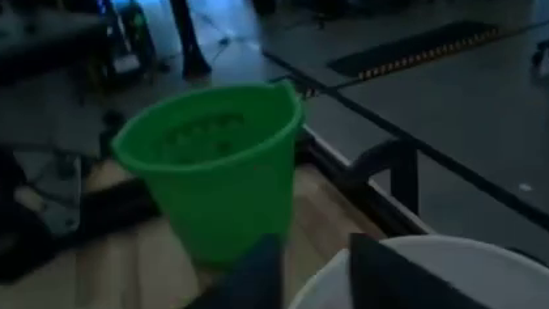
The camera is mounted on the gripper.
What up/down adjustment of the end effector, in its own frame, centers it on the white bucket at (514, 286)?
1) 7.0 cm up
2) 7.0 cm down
2)
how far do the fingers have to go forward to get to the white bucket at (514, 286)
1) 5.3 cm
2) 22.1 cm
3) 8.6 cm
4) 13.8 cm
3)
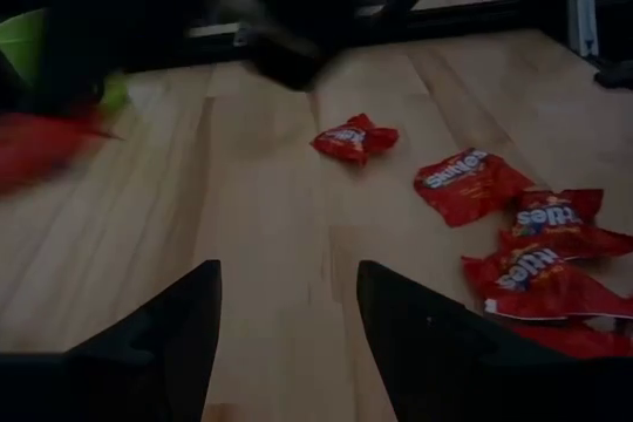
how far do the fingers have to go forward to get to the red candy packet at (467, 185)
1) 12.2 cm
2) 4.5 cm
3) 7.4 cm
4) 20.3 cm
4)
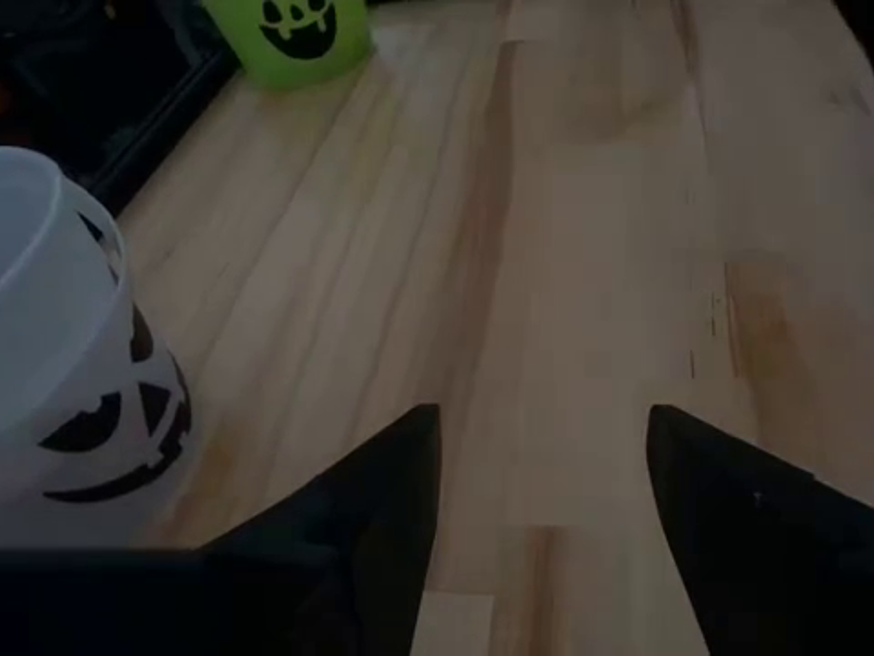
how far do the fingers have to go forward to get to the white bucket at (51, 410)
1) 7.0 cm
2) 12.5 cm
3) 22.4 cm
1)
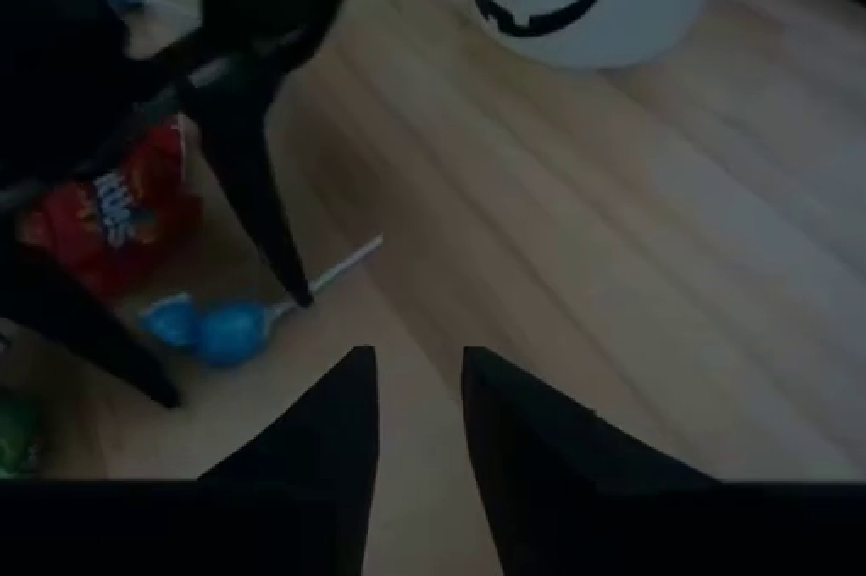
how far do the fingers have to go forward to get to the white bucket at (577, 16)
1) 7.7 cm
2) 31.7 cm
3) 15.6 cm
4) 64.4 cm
3)
